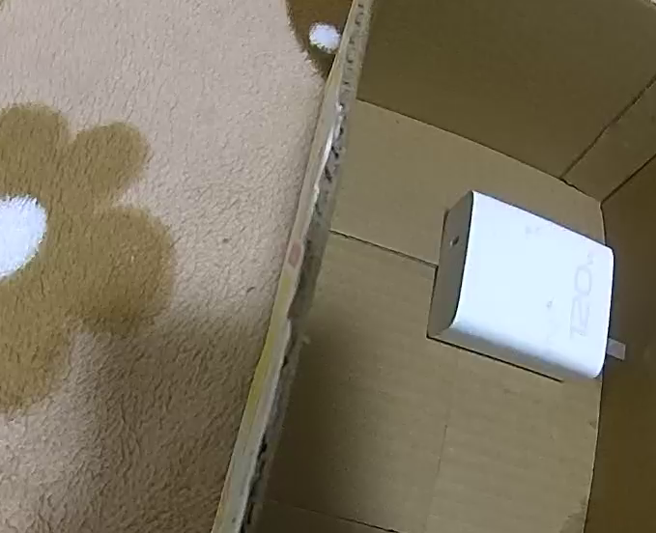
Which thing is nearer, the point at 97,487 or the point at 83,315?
the point at 97,487

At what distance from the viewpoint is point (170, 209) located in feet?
0.69

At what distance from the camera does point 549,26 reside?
0.19m

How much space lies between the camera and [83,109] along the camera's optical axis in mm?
223

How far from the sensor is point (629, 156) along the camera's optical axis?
0.761ft

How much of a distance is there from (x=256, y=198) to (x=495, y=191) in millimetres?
101

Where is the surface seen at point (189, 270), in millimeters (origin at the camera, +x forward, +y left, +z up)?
(200, 47, -1)

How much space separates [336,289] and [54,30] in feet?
0.57

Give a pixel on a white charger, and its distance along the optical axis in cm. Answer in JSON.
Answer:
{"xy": [525, 284], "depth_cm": 19.6}

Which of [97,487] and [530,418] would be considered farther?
[530,418]

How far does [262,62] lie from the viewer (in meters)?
0.25

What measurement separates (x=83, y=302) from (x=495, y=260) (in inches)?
5.44

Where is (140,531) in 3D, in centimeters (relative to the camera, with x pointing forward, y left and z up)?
(15.9, 5.5, -7.9)

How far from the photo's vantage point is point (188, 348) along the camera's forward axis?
18.8 centimetres

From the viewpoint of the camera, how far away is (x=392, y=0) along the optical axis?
19.9 centimetres

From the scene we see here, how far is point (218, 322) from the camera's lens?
19.4cm

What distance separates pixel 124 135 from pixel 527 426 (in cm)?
18.6
